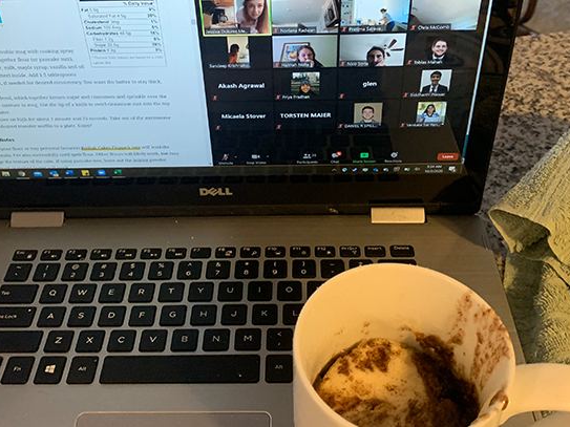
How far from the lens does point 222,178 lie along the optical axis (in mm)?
475

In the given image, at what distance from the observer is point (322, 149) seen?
0.45 metres

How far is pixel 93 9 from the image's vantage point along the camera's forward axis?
0.39 meters

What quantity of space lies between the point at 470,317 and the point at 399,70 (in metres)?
0.22

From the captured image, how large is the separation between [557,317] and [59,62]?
1.47 feet

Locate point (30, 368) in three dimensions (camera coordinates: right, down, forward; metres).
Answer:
(-0.19, 0.12, 0.38)

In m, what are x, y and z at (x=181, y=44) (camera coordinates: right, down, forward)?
(-0.08, -0.14, 0.40)

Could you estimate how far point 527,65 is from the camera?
2.42ft

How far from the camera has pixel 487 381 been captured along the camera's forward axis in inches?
10.2

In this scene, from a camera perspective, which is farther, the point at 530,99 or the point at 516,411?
the point at 530,99

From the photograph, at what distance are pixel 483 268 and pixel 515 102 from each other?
330 millimetres

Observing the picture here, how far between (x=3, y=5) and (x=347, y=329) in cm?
36

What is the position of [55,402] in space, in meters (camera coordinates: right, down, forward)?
(-0.17, 0.14, 0.36)

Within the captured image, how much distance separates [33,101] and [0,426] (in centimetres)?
26

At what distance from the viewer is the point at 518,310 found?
43cm

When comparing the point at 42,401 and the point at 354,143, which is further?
the point at 354,143

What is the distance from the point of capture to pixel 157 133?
449 millimetres

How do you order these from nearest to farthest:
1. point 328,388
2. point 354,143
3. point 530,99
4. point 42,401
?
point 328,388 < point 42,401 < point 354,143 < point 530,99

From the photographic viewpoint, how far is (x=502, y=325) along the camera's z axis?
0.25 metres

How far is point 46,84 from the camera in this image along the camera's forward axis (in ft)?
1.39

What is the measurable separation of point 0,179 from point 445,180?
42cm

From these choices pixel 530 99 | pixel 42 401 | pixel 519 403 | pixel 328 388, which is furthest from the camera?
pixel 530 99

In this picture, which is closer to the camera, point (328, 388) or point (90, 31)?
point (328, 388)
